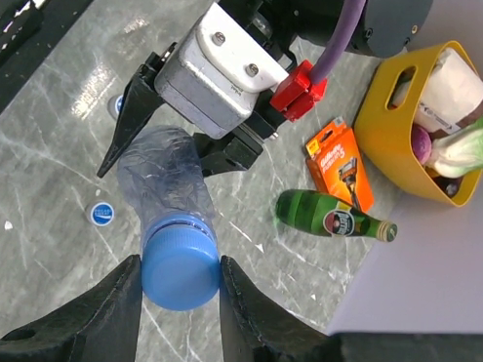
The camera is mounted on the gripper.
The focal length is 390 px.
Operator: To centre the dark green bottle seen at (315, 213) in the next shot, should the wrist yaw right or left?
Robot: Right.
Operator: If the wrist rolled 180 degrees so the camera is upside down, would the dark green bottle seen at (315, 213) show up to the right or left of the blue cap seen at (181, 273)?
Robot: Left.
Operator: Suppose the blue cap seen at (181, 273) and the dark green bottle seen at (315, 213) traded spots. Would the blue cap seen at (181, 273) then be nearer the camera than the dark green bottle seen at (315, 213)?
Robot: No.
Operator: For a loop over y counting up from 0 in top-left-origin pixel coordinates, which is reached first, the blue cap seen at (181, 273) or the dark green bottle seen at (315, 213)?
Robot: The dark green bottle.
